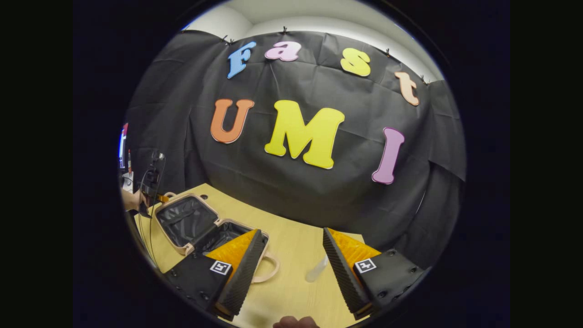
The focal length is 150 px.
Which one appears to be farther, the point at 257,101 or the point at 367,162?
the point at 257,101

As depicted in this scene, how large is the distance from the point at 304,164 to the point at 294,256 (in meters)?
0.495

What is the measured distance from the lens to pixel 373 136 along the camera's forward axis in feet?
1.997

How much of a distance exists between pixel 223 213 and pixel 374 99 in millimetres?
1068

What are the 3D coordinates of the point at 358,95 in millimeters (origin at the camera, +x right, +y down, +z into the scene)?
(338, -418, 605)

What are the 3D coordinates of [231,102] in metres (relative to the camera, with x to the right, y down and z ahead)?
(-0.415, -0.489, 0.804)

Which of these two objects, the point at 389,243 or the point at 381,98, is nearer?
the point at 381,98

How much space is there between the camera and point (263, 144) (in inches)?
30.30

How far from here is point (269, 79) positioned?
710 millimetres

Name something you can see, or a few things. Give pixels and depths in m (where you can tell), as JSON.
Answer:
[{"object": "light wooden table", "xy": [291, 255], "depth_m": 0.493}, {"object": "small clear bottle", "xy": [317, 270]}]

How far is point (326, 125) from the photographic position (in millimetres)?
662

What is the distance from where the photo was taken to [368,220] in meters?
0.701

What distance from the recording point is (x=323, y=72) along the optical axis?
0.627 m

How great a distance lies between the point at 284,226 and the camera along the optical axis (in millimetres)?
709

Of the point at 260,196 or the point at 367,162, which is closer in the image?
the point at 367,162

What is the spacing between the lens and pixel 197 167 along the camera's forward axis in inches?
38.34

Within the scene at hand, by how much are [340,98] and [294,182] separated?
1.833 feet

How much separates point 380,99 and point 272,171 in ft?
2.461
